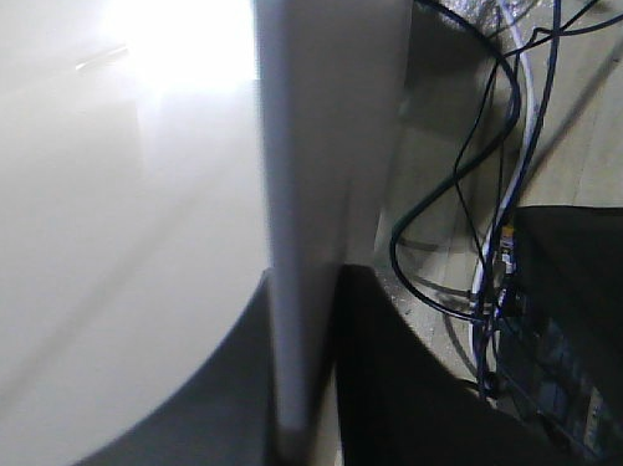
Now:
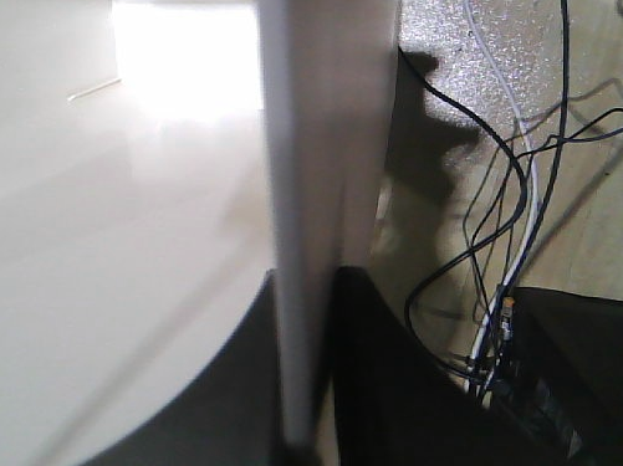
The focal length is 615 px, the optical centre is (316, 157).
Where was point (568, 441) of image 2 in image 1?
[588, 394]
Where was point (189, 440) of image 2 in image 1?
on the gripper
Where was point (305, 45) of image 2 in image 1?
moved
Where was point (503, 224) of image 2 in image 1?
[494, 137]
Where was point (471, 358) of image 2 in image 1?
[473, 293]
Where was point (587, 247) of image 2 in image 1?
[598, 151]
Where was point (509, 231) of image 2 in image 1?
[502, 145]
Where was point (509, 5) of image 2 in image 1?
out of view
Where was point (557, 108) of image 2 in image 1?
out of view
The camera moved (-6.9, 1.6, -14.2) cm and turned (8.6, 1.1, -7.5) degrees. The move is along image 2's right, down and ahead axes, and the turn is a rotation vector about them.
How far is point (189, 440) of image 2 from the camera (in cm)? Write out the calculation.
Match in image 1: it moves with the camera, so can't triangulate
Estimated depth: about 6.4 cm
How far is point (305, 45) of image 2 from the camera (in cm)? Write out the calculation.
Match in image 1: it moved, so can't triangulate
Estimated depth: about 9.2 cm
